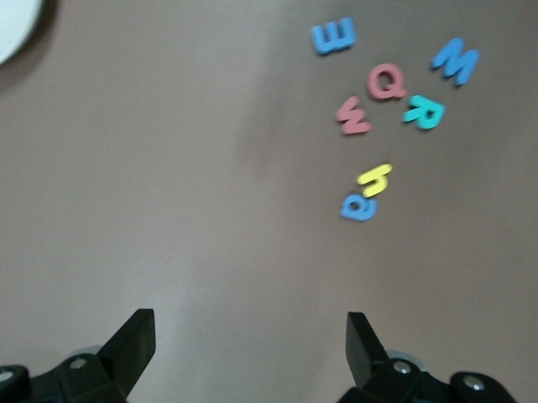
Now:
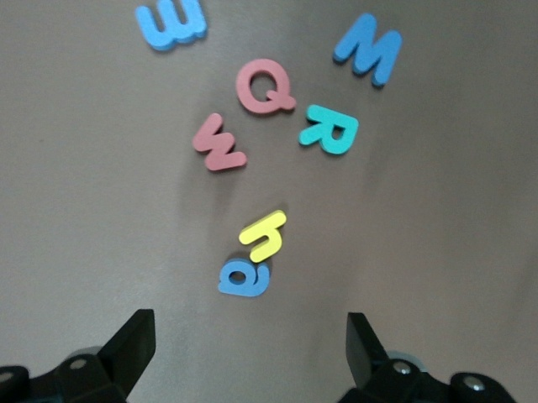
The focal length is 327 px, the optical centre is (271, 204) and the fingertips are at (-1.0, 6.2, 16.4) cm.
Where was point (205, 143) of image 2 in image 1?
[344, 116]
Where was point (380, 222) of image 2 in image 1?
[452, 177]
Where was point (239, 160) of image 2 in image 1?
[365, 128]
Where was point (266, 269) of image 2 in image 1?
[373, 202]
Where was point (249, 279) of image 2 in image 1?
[361, 208]
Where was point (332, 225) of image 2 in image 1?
[420, 176]
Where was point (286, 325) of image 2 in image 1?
[381, 243]
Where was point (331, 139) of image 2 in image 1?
[425, 118]
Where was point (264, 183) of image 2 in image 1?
[378, 145]
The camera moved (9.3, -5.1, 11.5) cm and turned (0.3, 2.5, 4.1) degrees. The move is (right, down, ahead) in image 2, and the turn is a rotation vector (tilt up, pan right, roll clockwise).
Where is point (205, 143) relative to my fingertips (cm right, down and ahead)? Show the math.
Match in image 1: (344, 116)
Lens distortion: small
With the camera's turn undone = (344, 116) rotated by (-0.3, -2.5, -4.1) degrees = (323, 114)
Disparity in x = 323 − 205 = 118 px
Pixels from centre = 323 − 271 = 52 px
Depth = (focal length × move right − pixels from centre × move ahead) / disparity = (327 × 9.3 − 52 × 11.5) / 118 = (3041.1 − 598) / 118 = 2443.1 / 118 = 20.7 cm
Right of the camera = (x − centre x) × depth / focal length = (205 − 271) × 20.7 / 327 = -4.2 cm
Down from the camera = (y − centre y) × depth / focal length = (143 − 204) × 20.7 / 327 = -3.9 cm
Offset = (right, down, depth) − fingertips = (-4.2, -3.9, 20.7) − (-1.0, 6.2, 16.4) = (-3.2, -10.1, 4.3) cm
Between the fingers? no
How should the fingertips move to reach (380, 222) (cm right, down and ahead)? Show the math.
Match in image 1: (452, 177)
Lens distortion: small
With the camera's turn undone = (452, 177) rotated by (-0.3, -2.5, -4.1) degrees = (431, 167)
Disparity in y = 167 − 222 = -55 px
Pixels from centre = 167 − 204 = -37 px
Depth = (focal length × move down − pixels from centre × move ahead) / disparity = (327 × (-5.1) − (-37) × 11.5) / (-55) = (-1667.7 − (-425.5)) / (-55) = -1242.2 / (-55) = 22.6 cm
Right of the camera = (x − centre x) × depth / focal length = (380 − 271) × 22.6 / 327 = 7.5 cm
Down from the camera = (y − centre y) × depth / focal length = (222 − 204) × 22.6 / 327 = 1.2 cm
Offset = (right, down, depth) − fingertips = (7.5, 1.2, 22.6) − (-1.0, 6.2, 16.4) = (8.5, -5.0, 6.2) cm
Between the fingers? no
